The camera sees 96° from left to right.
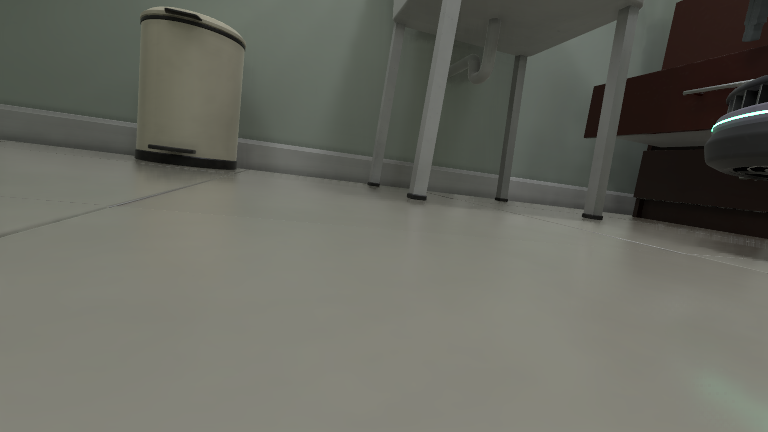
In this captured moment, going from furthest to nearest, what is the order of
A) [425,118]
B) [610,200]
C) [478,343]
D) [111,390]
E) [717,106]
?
[610,200] → [717,106] → [425,118] → [478,343] → [111,390]

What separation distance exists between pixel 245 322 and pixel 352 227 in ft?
0.643

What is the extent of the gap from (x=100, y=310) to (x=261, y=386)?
62 millimetres

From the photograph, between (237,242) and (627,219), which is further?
(627,219)

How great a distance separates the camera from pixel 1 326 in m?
0.087

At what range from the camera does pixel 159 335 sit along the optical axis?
9.3 cm

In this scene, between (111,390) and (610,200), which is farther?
(610,200)

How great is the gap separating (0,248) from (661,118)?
4.632 feet

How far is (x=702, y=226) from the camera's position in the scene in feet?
4.101

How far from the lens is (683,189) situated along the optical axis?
1280 mm

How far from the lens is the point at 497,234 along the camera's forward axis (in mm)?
386

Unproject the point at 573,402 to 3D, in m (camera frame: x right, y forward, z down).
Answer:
(0.048, 0.087, 0.047)

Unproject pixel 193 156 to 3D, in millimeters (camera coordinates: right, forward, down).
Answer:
(-482, 876, -151)

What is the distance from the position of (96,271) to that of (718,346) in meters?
0.244

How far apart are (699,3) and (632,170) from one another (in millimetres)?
671

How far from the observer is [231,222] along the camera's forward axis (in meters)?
0.253

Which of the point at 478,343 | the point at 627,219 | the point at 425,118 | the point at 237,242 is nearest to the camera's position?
the point at 478,343

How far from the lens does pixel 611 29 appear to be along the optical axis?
148.0cm

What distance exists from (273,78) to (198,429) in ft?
4.111

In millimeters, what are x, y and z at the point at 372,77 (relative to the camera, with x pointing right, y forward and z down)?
(-41, 1247, -499)

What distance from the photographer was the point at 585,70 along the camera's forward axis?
1.478 meters

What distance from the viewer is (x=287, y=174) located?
1.190 m
